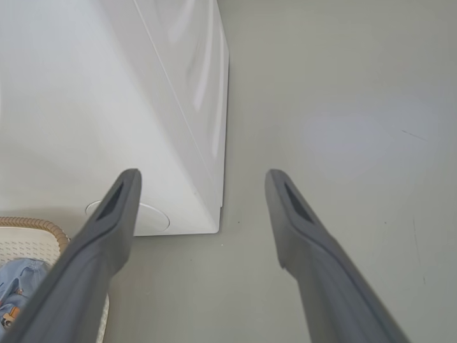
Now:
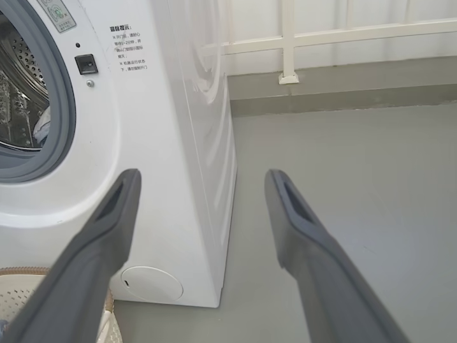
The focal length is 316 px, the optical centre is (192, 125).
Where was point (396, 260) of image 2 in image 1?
[447, 144]
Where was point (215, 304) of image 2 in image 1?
[213, 229]
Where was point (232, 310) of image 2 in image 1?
[236, 231]
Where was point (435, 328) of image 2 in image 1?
out of view
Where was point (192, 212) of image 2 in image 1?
[148, 123]
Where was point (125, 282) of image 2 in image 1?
hidden
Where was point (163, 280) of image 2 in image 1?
[139, 212]
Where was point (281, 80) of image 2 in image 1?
out of view
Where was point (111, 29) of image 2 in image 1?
out of view
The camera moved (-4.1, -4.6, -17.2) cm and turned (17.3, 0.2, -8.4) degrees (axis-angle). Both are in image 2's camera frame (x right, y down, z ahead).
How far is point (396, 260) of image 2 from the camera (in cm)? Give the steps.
Match in image 1: (447, 144)
Lens distortion: too large to triangulate
Depth ≈ 55.6 cm
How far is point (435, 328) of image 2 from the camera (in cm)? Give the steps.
Match in image 1: out of view, so can't triangulate
Depth ≈ 45.3 cm
